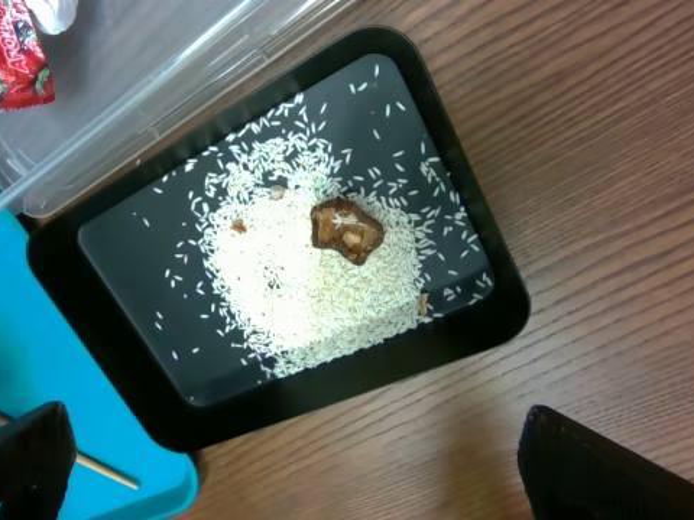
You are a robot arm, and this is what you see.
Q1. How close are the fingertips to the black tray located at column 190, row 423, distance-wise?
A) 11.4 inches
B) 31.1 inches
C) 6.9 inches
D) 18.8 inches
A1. A

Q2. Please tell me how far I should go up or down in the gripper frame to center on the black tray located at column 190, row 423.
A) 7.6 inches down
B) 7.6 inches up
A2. A

